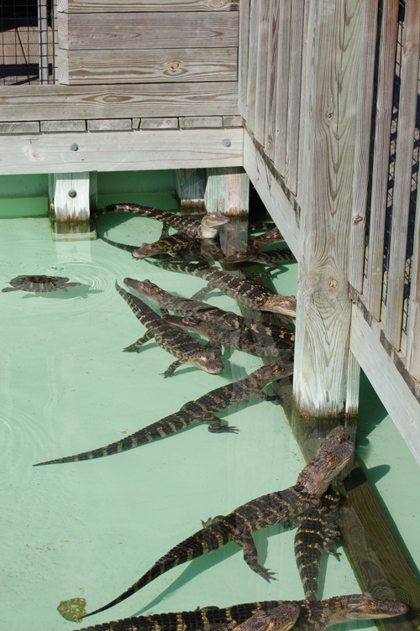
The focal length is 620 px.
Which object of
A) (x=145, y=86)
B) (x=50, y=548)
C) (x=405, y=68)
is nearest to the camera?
(x=405, y=68)

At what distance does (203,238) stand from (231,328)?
5.38 feet

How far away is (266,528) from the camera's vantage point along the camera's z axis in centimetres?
314

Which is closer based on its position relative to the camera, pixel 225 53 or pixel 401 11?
pixel 401 11

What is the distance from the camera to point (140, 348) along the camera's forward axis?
15.2 ft

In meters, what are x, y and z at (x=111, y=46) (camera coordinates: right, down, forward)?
(-0.87, -2.36, 5.46)

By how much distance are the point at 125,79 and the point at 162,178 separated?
1902mm

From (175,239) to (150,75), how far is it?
152 centimetres

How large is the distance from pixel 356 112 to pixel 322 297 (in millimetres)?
961

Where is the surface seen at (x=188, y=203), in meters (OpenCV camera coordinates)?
(-0.24, -1.23, 6.86)

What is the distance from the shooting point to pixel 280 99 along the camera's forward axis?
411 cm

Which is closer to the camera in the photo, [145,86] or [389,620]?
[389,620]

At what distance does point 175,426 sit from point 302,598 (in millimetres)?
1322

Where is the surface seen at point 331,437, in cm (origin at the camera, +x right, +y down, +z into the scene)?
(67, 67, 343)

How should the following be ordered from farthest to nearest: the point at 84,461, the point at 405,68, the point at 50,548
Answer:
the point at 84,461 → the point at 50,548 → the point at 405,68

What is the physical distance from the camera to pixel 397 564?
2.82 m

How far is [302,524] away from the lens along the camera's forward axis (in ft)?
10.2

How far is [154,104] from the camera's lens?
5723 mm

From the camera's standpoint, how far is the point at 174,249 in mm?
5996

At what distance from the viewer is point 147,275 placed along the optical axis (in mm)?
5703

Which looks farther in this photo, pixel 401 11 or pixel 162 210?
pixel 162 210

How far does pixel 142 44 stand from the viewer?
5.51 m

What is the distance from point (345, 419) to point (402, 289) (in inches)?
53.4
